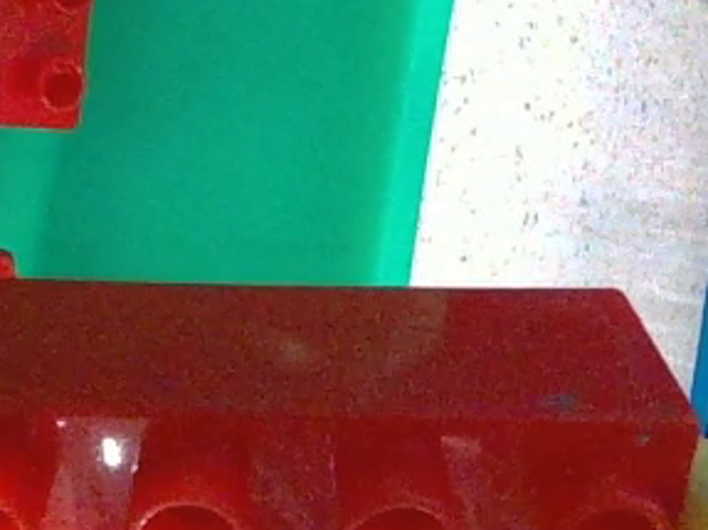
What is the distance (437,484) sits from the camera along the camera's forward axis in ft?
0.251

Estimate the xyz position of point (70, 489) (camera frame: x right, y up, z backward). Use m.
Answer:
(-0.022, -0.017, -0.076)

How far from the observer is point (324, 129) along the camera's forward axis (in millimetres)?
141

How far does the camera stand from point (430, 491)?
7.6cm

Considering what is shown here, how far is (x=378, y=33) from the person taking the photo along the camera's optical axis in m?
0.137

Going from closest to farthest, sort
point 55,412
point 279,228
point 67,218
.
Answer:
1. point 55,412
2. point 279,228
3. point 67,218

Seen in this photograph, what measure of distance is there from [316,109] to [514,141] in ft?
0.633

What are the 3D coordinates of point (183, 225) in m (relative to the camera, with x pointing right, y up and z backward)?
(-0.028, 0.007, -0.157)

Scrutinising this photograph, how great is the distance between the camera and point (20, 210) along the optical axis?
17.4cm

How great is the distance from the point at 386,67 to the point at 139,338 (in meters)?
0.070

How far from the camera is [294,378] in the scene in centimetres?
7.7

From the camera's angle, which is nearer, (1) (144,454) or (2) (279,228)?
(1) (144,454)

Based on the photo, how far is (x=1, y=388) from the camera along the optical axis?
7.4cm

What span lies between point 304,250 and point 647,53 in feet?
0.984

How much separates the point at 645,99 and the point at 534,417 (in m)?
0.356

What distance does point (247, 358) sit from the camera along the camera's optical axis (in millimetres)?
79

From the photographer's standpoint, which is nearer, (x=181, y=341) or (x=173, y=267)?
(x=181, y=341)

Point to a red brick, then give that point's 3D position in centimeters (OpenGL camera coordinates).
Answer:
[287, 398], at (-0.5, -1.0, -7.5)
